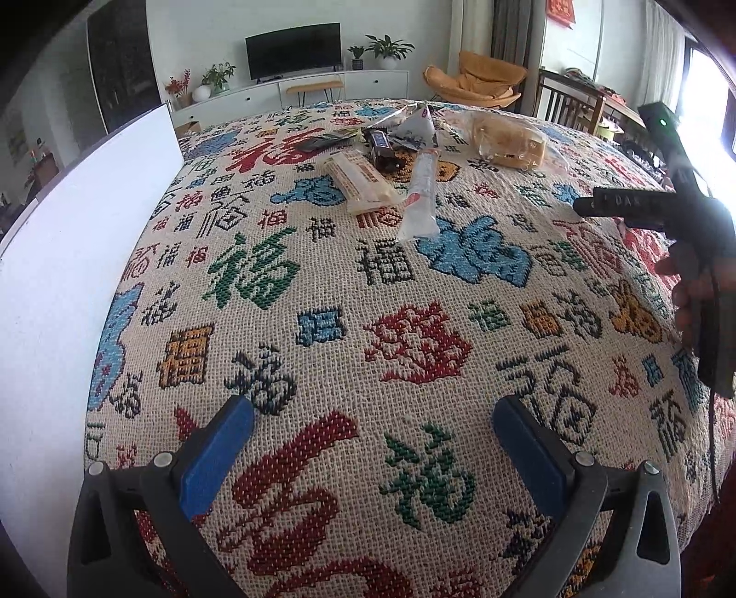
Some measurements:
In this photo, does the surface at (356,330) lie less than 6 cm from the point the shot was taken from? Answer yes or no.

no

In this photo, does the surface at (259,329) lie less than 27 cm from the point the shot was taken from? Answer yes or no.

yes

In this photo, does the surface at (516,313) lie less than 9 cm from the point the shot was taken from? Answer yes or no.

no

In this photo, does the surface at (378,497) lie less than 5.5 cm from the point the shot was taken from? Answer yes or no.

no

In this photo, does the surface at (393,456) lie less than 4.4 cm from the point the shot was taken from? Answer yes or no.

no

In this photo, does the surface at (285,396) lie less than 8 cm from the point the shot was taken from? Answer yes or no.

no

